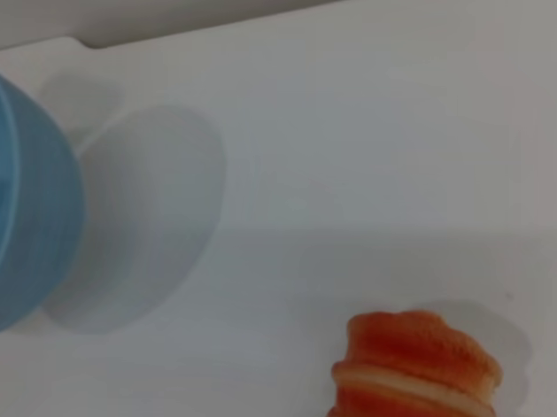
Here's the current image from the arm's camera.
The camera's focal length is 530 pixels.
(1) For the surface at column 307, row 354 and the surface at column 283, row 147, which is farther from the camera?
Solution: the surface at column 283, row 147
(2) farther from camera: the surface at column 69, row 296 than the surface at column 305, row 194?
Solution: yep
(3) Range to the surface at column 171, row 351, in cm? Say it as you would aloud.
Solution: twenty-nine centimetres
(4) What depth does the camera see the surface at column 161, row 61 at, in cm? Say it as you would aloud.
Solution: forty centimetres
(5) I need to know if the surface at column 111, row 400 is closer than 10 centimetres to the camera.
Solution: nope
